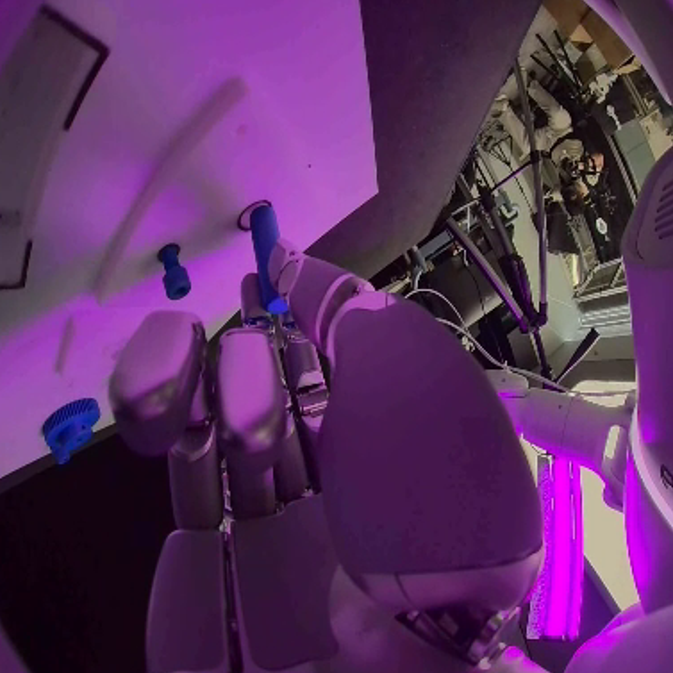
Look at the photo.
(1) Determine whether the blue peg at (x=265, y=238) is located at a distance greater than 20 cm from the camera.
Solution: no
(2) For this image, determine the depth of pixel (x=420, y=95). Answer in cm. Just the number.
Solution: 12.5
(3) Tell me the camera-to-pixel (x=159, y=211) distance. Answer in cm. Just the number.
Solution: 8.3
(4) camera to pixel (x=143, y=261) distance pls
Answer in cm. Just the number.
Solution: 9.6
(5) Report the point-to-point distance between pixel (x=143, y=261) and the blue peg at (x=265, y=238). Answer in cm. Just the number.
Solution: 6.4
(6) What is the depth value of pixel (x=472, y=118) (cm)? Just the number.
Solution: 17.6
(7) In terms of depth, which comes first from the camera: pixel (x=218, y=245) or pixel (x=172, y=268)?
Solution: pixel (x=172, y=268)
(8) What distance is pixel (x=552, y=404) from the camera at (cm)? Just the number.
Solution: 29.6
